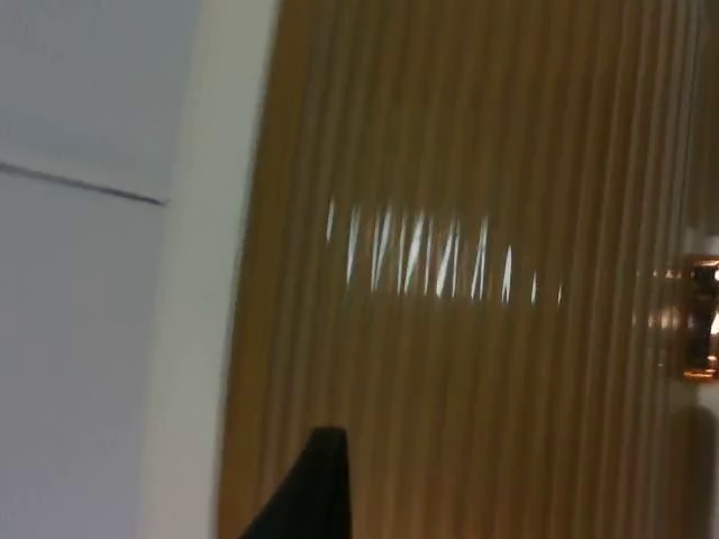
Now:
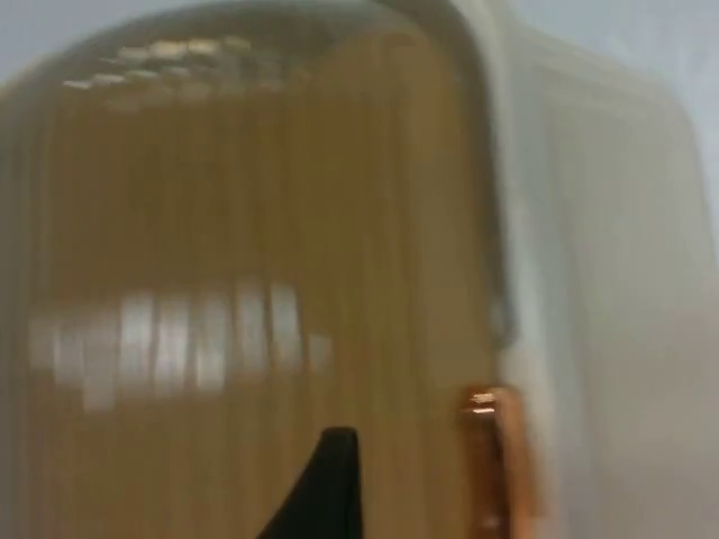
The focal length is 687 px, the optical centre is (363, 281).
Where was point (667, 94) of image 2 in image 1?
out of view
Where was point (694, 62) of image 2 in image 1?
out of view
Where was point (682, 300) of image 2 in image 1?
out of view
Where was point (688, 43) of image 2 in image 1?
out of view
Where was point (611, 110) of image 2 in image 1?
out of view
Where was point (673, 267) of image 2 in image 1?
out of view
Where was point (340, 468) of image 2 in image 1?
on the gripper
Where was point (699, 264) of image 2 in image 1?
out of view
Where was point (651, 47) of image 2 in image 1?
out of view
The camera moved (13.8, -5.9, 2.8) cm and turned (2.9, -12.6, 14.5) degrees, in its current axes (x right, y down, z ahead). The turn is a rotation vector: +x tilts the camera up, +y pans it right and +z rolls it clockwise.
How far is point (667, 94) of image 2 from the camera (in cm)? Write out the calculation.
Match in image 1: out of view, so can't triangulate
Depth ≈ 27.4 cm
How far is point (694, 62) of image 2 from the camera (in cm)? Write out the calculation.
Match in image 1: out of view, so can't triangulate
Depth ≈ 26.5 cm
